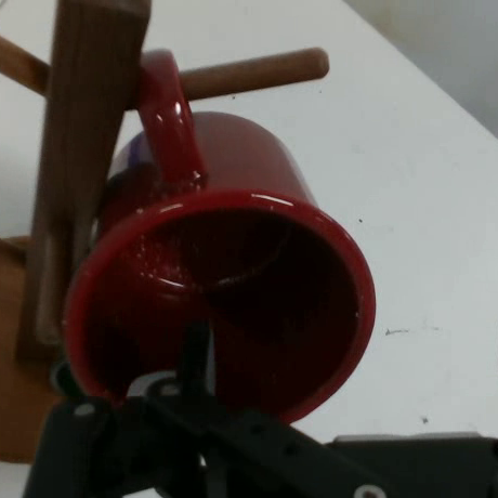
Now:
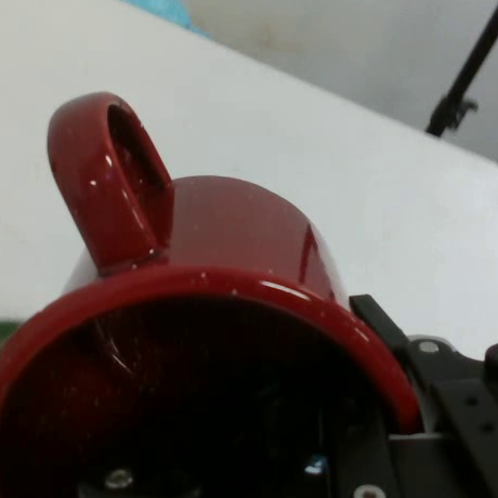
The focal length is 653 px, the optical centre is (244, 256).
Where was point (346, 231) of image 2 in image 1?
[455, 242]
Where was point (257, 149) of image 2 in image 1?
[391, 140]
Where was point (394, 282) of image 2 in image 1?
[486, 302]
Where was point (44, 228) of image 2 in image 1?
hidden
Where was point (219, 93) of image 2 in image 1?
[367, 75]
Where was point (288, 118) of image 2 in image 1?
[424, 119]
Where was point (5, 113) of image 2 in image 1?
[178, 36]
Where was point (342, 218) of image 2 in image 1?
[453, 229]
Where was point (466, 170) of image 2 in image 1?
out of view
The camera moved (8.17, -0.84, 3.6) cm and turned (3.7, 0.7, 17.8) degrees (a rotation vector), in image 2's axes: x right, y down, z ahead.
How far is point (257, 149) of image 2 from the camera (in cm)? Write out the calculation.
Same point in image 1: (391, 140)
Lens distortion: small
With the camera's turn undone = (391, 140) rotated by (-3.7, -0.7, -17.8) degrees = (346, 145)
Shift in x = 346 − 257 = 89 px
Pixels from centre = 346 − 244 = 102 px
Depth = (focal length × move right − pixels from centre × move ahead) ÷ shift = (653 × 8.17 − 102 × 3.6) ÷ 89 = (5335.01 − 367.2) ÷ 89 = 4967.81 ÷ 89 = 55.8 cm
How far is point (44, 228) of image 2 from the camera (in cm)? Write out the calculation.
Same point in image 1: hidden, so can't triangulate
Estimated depth ≈ 48.0 cm
